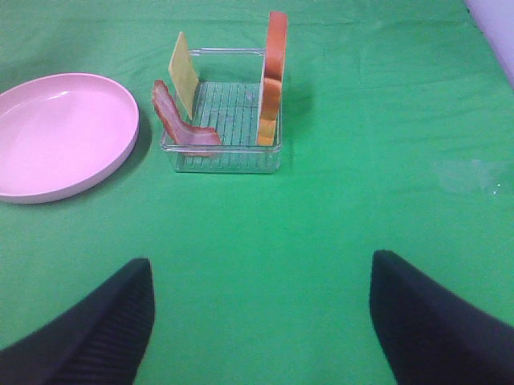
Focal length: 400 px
Range to the bacon at pixel [182, 132] (mm)? Answer in a sentence.
=> The depth is 489 mm.
The bacon at pixel [182, 132] - right of the hand or not?
=> no
